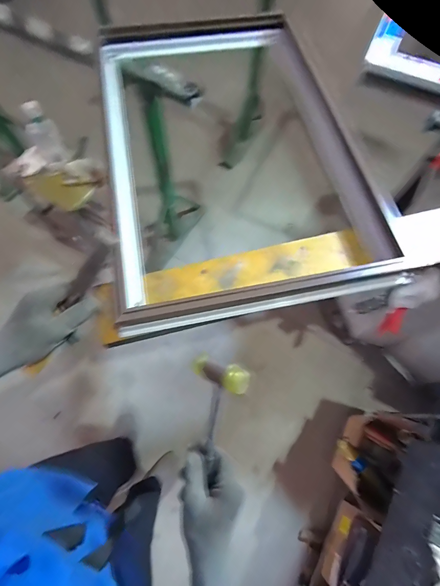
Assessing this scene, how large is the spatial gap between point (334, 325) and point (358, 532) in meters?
0.80

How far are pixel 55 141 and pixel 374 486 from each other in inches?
70.80

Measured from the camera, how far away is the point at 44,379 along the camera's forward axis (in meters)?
1.37

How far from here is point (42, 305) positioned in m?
0.40

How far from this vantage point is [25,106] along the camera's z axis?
3.328 feet

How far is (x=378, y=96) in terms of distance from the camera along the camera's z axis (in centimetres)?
86.7

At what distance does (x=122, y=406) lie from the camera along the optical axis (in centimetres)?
137.4

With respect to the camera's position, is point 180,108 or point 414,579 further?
point 180,108

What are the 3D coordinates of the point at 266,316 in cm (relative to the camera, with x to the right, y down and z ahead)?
(23.5, 12.0, 151.7)

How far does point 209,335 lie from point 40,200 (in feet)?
3.83

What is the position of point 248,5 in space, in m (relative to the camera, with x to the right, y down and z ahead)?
(0.152, -1.510, 1.587)

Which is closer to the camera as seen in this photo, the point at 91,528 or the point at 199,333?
the point at 91,528

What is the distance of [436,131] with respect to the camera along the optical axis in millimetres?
889

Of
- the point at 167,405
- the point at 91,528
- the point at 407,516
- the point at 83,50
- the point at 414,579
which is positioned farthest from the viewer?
the point at 167,405

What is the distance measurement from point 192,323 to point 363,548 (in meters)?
1.02

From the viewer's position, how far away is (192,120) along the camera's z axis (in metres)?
1.71

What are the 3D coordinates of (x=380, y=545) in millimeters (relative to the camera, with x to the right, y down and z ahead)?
(431, 678, 809)

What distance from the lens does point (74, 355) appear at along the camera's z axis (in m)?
1.40

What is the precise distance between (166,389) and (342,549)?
2.829 ft

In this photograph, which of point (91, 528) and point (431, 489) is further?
point (431, 489)

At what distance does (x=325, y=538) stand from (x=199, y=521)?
3.639 feet

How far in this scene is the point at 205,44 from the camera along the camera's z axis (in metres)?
0.86

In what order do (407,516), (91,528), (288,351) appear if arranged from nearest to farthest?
(91,528) < (407,516) < (288,351)
